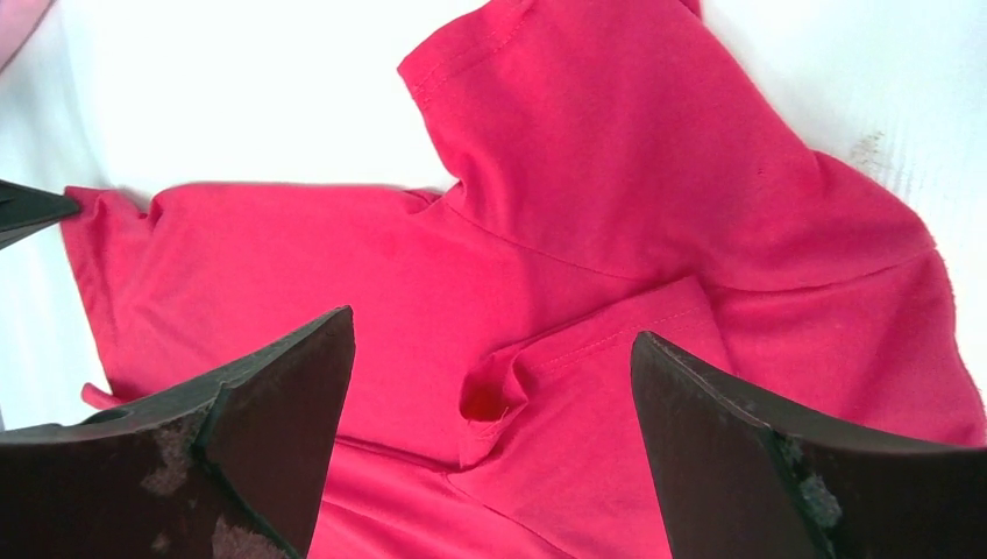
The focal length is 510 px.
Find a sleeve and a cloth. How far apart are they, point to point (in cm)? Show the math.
Sleeve: at (629, 162), depth ≈ 22.5 cm
Cloth: at (646, 212), depth ≈ 22.6 cm
Difference in the image plane ≈ 2.4 cm
Depth difference = 22.6 − 22.5 = 0.1 cm
Straight-line distance = √(difference in the image plane² + depth difference²) = √(2.4² + 0.1²) = 2.4 cm
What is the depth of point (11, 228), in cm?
35.9
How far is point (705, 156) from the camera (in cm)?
21.0
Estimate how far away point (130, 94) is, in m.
0.38
